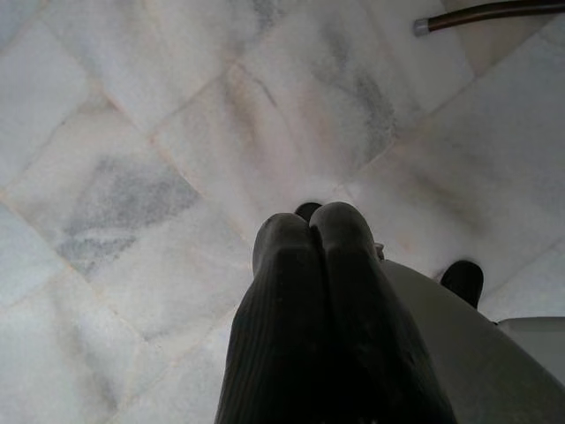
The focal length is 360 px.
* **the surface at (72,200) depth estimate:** 61.8 cm.
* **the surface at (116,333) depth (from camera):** 63.1 cm.
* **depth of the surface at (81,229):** 62.1 cm.
